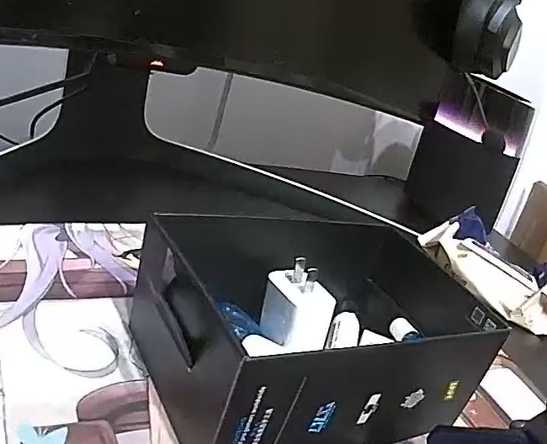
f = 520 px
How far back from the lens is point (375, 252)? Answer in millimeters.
about 352 mm
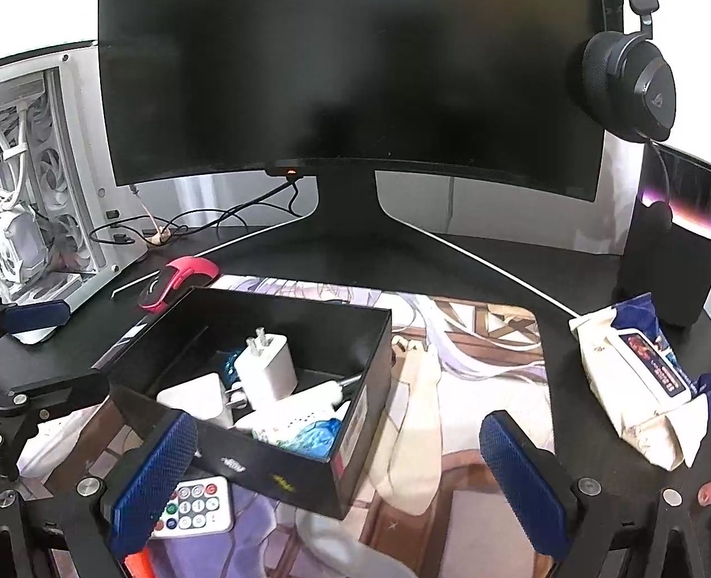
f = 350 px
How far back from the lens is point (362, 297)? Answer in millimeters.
about 368 mm
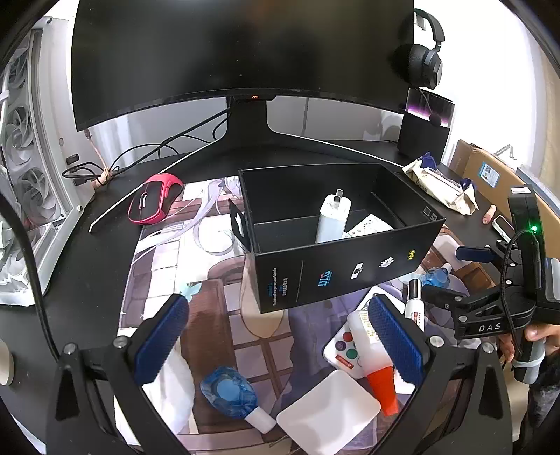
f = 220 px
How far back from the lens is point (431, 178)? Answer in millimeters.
about 328 mm
